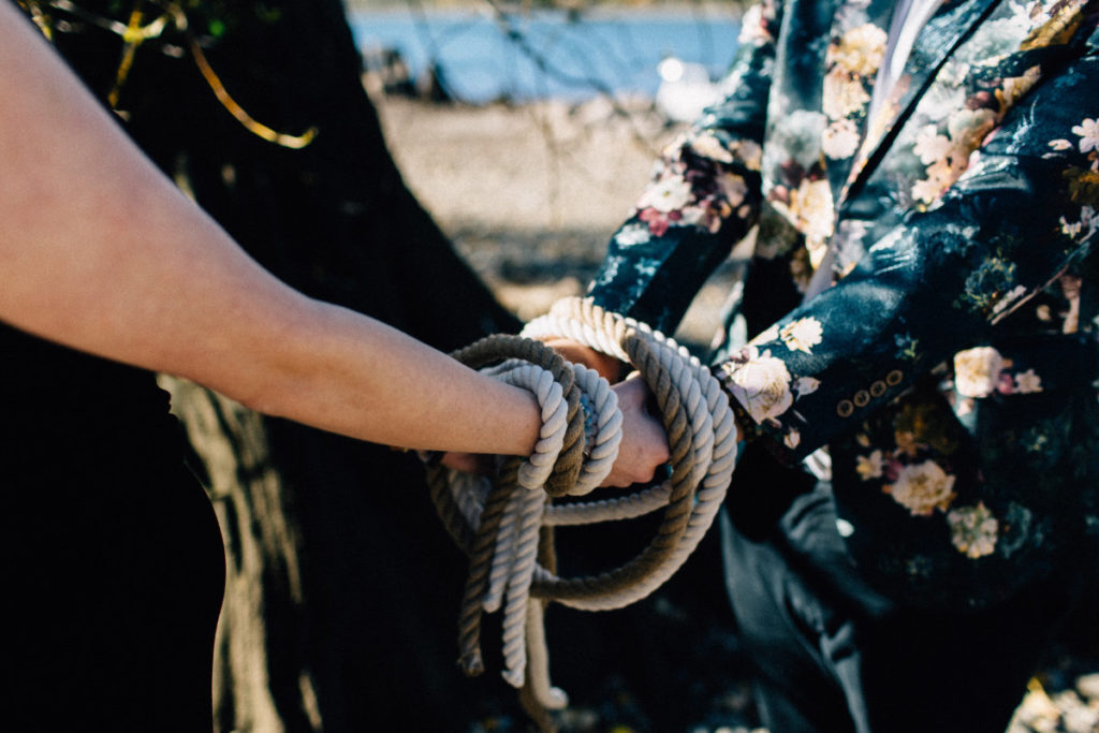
please estimate depth for the handfasting cord
Answer in m. Round it.
=> 0.60 m
How wide should I open the fingers to get around the handfasting cord? Answer in m. Round it.
=> 0.20 m
